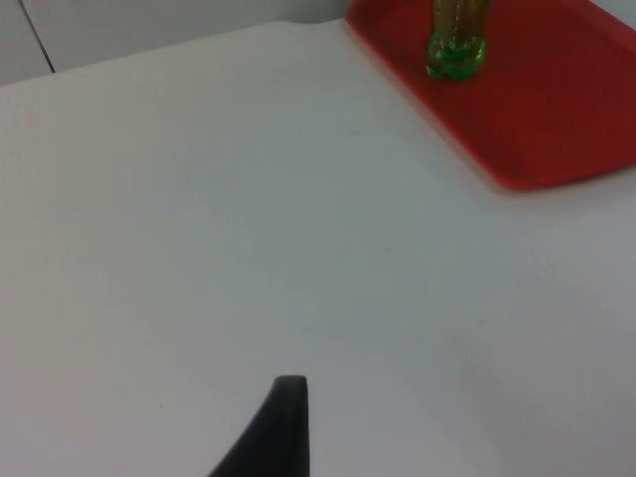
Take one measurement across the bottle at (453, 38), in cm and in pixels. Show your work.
Physical size: about 5.8 cm
Endpoints: (428, 36), (485, 41)
Size in the image = sqrt((485 - 428)^2 + (41 - 36)^2) = 57 px
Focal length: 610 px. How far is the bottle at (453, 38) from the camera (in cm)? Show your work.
Depth = focal length * physical size / size in the image = 610 * 5.8 / 57 = 62.1 cm
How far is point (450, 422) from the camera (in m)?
0.41
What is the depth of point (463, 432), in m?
0.40
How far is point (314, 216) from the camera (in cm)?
53.5
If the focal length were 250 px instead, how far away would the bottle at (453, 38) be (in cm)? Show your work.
Depth = focal length * physical size / size in the image = 250 * 5.8 / 57 = 25.4 cm
